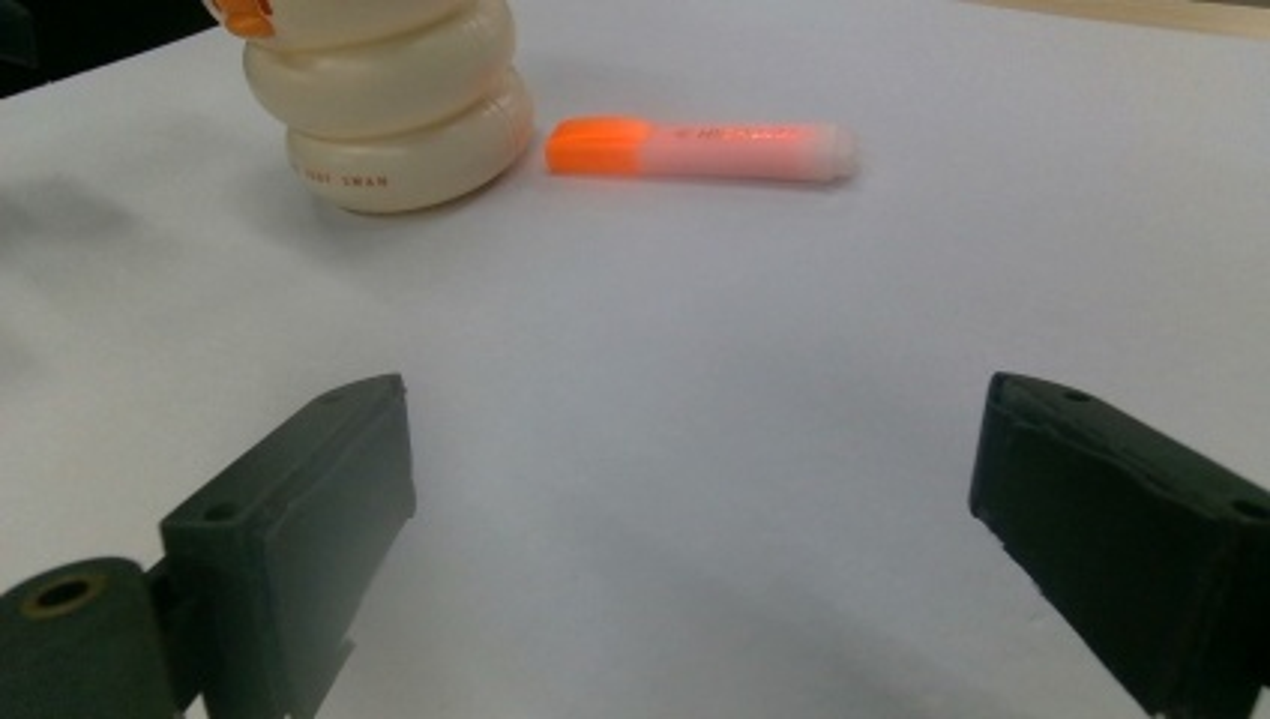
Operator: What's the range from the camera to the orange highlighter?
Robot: 25.7 cm.
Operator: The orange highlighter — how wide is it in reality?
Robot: 1.9 cm.
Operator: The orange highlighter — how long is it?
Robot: 11.9 cm.
